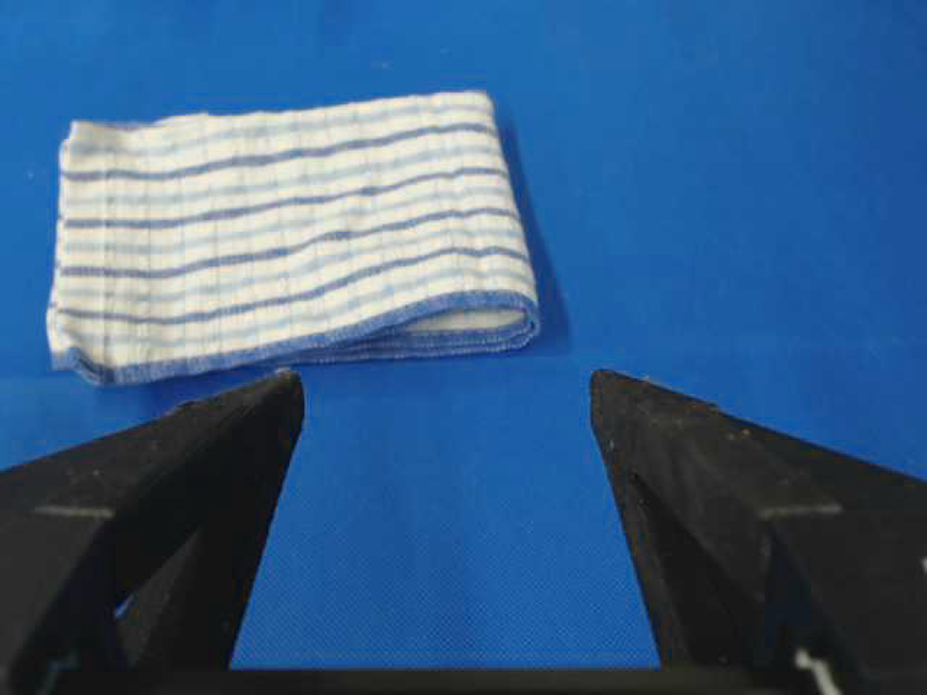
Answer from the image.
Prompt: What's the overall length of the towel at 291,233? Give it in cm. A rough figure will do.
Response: 18 centimetres

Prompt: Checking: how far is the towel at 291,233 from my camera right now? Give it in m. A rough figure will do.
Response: 0.38 metres

